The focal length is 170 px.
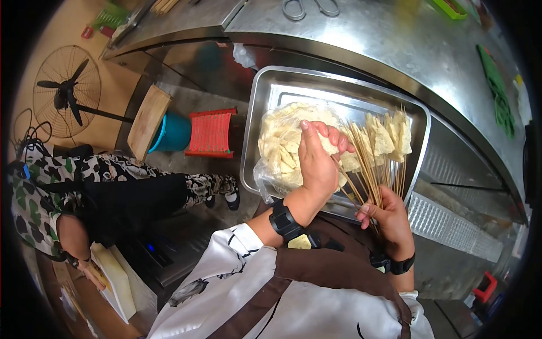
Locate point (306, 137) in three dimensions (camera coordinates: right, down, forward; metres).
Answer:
(0.049, -0.040, 0.250)

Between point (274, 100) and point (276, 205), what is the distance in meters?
0.241

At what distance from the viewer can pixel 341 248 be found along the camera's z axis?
0.789ft

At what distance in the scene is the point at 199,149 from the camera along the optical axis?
33.73 inches

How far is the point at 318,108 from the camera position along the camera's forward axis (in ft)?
1.140

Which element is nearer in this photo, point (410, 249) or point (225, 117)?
point (410, 249)

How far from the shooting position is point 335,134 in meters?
0.246

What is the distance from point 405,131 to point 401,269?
0.876ft

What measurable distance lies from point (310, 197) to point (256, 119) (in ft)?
0.723

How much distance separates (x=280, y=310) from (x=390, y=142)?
31.1cm

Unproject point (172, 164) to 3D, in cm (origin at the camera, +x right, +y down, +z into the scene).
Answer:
(-83.7, 0.7, 128.3)

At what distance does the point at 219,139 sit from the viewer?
826mm

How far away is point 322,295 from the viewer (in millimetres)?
156

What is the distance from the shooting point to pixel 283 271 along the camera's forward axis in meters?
0.174

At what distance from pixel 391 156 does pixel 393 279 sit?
26.0 centimetres

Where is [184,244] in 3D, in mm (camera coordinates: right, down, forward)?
(-409, 373, 667)

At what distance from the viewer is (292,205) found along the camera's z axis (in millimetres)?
259

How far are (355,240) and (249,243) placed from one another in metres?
0.205

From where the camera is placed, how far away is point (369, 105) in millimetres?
316
